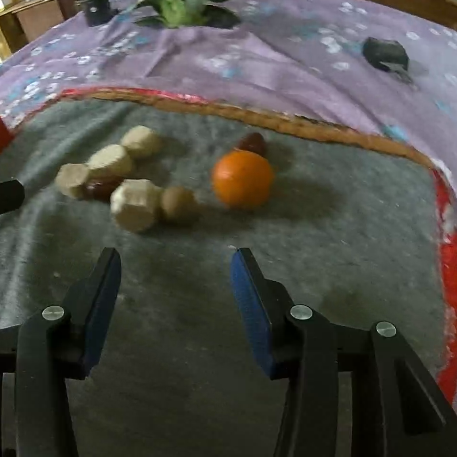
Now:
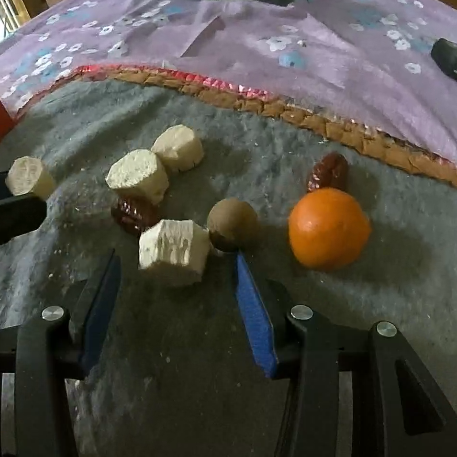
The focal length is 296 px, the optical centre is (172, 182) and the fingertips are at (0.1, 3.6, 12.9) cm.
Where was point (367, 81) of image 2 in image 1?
[291, 81]
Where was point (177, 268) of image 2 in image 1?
[137, 207]
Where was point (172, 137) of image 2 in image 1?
[134, 134]
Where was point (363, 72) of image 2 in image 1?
[288, 75]
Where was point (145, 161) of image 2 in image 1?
[116, 151]
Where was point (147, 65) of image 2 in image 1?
[117, 86]
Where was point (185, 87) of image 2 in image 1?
[146, 99]
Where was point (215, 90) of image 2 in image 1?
[167, 100]
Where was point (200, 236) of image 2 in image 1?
[153, 190]
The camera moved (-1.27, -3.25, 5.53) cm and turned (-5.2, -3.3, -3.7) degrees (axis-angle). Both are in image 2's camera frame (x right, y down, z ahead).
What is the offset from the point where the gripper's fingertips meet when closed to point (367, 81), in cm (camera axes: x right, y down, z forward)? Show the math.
In image 1: (291, 81)
Lens distortion: too large to triangulate
Depth ≈ 17.0 cm
Right of the camera ≈ 14.0 cm
Down from the camera ≈ -7.2 cm
From the fingertips = (right, down, depth) − fingertips = (14.0, -7.2, 17.0) − (0.1, 3.6, 12.9) = (13.9, -10.8, 4.1) cm
Between the fingers? no
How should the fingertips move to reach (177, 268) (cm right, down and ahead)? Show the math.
In image 1: (137, 207)
Lens distortion: small
Corrected for the turn = (137, 207) rotated by (5.2, 3.3, 3.7) degrees = (154, 178)
Disparity in y = 178 − 268 = -90 px
Pixels from centre = 178 − 182 = -4 px
Depth = (focal length × move down − pixels from centre × move ahead) / disparity = (296 × (-3.25) − (-4) × 5.53) / (-90) = (-962 − (-22.12)) / (-90) = -939.88 / (-90) = 10.4 cm
Right of the camera = (x − centre x) × depth / focal length = (177 − 172) × 10.4 / 296 = 0.2 cm
Down from the camera = (y − centre y) × depth / focal length = (268 − 182) × 10.4 / 296 = 3.0 cm
From the fingertips = (right, down, depth) − fingertips = (0.2, 3.0, 10.4) − (0.1, 3.6, 12.9) = (0.1, -0.6, -2.5) cm
Between the fingers? maybe
